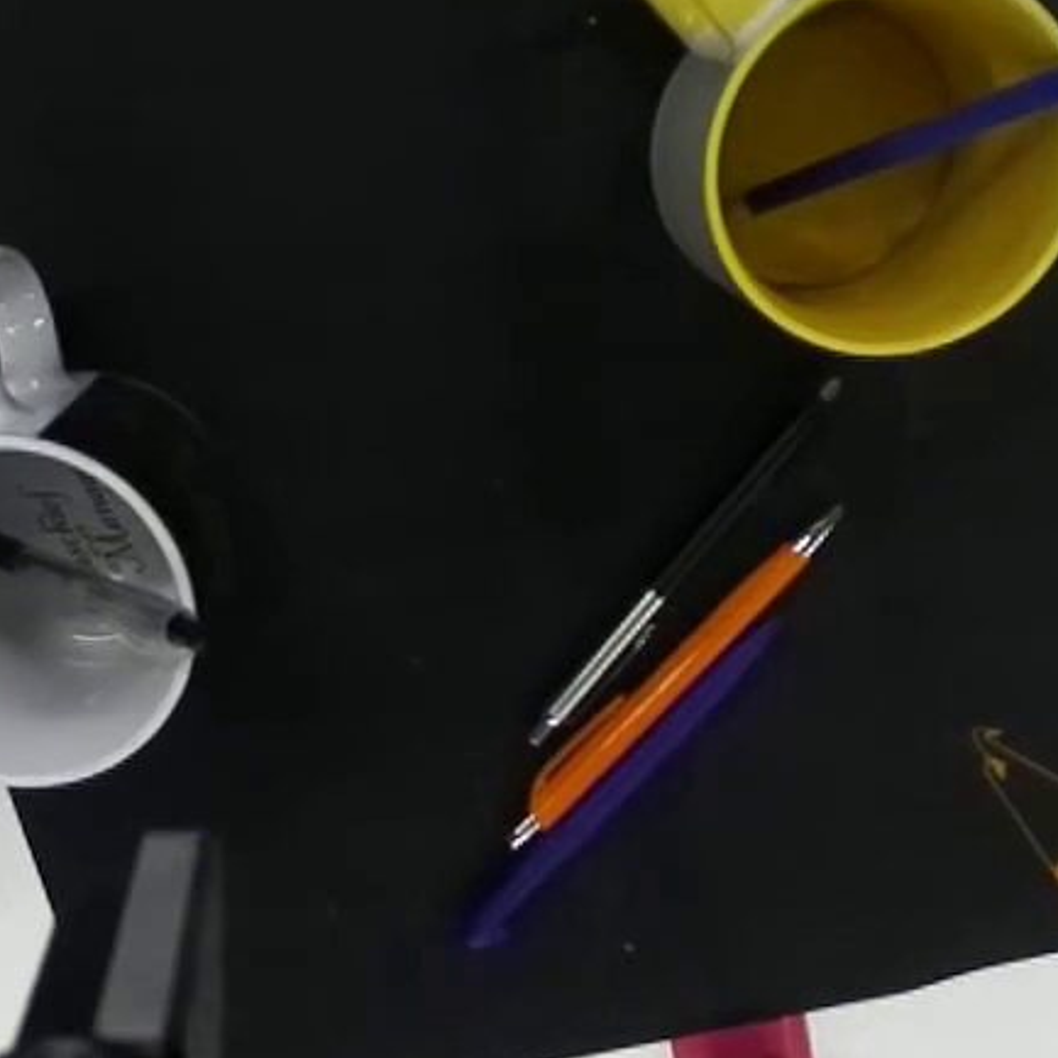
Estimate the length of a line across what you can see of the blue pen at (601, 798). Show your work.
Actual size ~ 13.6 cm
Edges: (465, 944), (767, 621)
Apparent size = sqrt((767 - 465)**2 + (944 - 621)**2) = 442 px
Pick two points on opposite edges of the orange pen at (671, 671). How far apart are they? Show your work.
Actual size ~ 13.4 cm
Edges: (517, 826), (836, 507)
Apparent size = sqrt((836 - 517)**2 + (826 - 507)**2) = 451 px
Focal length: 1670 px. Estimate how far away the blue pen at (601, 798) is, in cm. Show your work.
Distance = focal length * actual size / apparent size = 1670 * 13.6 / 442 = 51.4 cm
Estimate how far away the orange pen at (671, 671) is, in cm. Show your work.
Distance = focal length * actual size / apparent size = 1670 * 13.4 / 451 = 49.6 cm
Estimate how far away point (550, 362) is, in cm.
47.1
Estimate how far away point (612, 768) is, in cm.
50.4
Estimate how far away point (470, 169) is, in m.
0.46
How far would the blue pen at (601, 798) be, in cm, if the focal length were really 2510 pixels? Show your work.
Distance = focal length * actual size / apparent size = 2510 * 13.6 / 442 = 77.2 cm
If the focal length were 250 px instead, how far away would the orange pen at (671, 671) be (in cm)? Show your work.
Distance = focal length * actual size / apparent size = 250 * 13.4 / 451 = 7.4 cm
